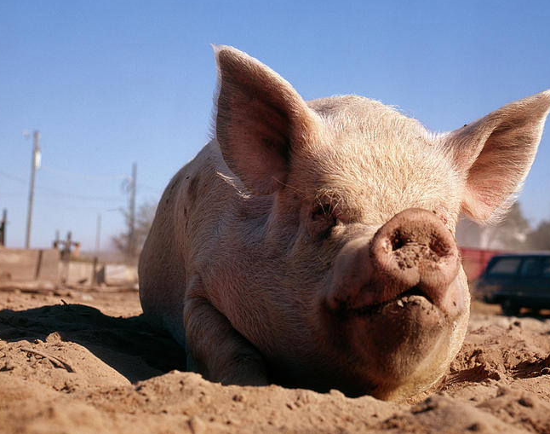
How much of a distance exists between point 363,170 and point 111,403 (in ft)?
5.66

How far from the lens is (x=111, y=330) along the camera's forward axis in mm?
5066

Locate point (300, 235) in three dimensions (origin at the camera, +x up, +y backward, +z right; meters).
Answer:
(-0.10, -3.28, 0.14)

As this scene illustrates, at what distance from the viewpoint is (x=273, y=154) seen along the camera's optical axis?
378cm

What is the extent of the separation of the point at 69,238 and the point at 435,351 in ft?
75.0

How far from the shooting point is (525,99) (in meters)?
3.76

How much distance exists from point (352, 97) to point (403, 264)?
2318 millimetres

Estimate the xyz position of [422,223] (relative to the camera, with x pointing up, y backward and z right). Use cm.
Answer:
(-3, -244, 61)

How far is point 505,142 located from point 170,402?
2911 millimetres

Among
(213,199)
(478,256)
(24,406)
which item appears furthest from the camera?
(478,256)

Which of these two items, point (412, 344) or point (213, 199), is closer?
point (412, 344)

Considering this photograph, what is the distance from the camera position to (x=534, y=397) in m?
2.51

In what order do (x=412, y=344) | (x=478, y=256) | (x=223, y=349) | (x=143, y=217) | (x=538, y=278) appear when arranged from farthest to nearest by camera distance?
1. (x=143, y=217)
2. (x=478, y=256)
3. (x=538, y=278)
4. (x=223, y=349)
5. (x=412, y=344)

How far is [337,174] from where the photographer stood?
10.6ft

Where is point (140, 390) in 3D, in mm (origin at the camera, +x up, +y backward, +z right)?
(-713, -2477, -549)

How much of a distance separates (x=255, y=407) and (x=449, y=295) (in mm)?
991

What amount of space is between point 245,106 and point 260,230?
79 cm

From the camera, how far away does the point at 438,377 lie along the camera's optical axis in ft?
10.8

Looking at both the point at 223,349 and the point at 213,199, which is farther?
the point at 213,199

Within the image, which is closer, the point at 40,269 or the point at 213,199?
the point at 213,199

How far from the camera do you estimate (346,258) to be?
2645 millimetres

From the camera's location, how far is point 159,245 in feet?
20.1

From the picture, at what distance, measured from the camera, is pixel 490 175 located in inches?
165
